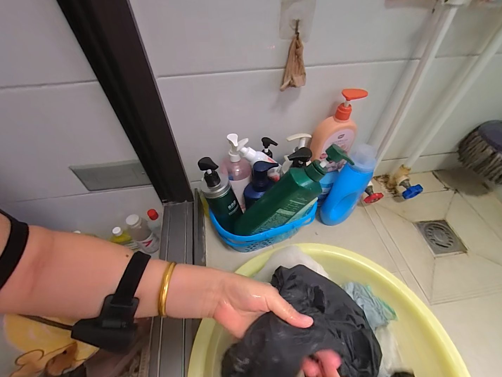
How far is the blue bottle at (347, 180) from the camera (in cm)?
59.3
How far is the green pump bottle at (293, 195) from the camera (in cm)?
47.3
